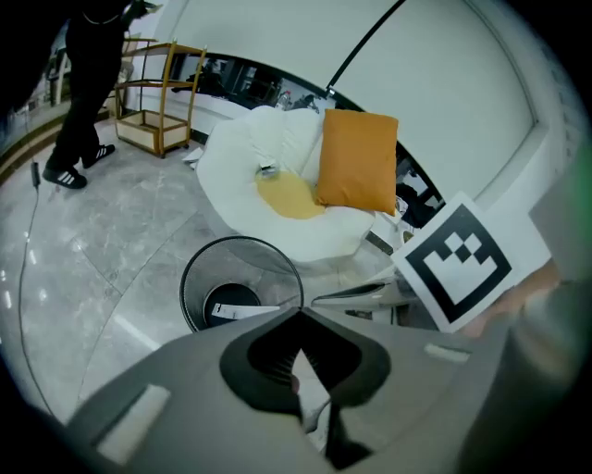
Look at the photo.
Say whether the point at (x=307, y=249) is located less than 20 cm from the camera that shot this. Return a boolean.
Answer:
False
Measure how far the point at (x=307, y=249) and the point at (x=334, y=131) are from each other. Round it.
Answer:
57 cm.
Is it the case that the point at (x=365, y=253) lies farther from the camera than the point at (x=196, y=160)? Return a boolean.
Answer:
True
Measure the point at (x=240, y=230) to the point at (x=196, y=160), straight line. Round it.
Answer:
70 cm.
What's the range from the camera to the point at (x=262, y=200)? Round it.
Answer:
51 cm.
